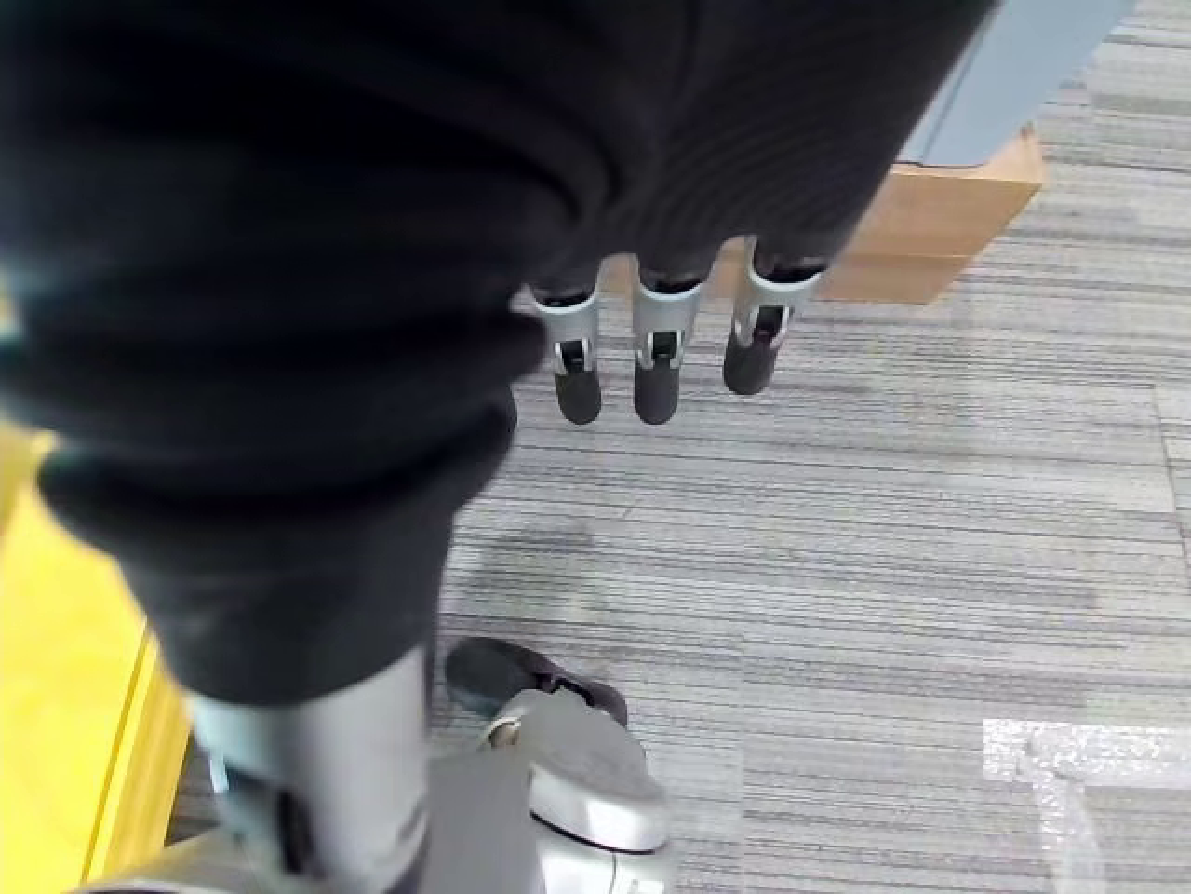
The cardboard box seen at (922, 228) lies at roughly 24.2 inches from the camera.
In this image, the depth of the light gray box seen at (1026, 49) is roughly 17.0 inches.
